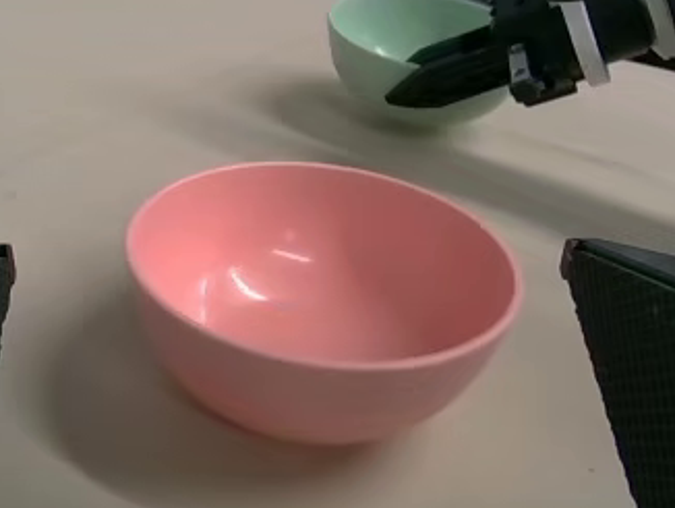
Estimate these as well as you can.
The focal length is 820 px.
depth check: the spot at pixel <193, 88> vs the pink bowl at <321, 297>, which is farther
Answer: spot at pixel <193, 88>
Range to the spot at pixel <56, 426>? I need it in inches.
Answer: 10.3
How far back from the lens is the spot at pixel <649, 486>? I need it in inches.
Answer: 3.5
If you stretched a string from the pink bowl at <321, 297> straight to the spot at pixel <193, 88>, how long would it be? I need it in inches.
Answer: 11.3
What's the camera's distance to the spot at pixel <266, 448>? I need it in inches.
Answer: 10.7
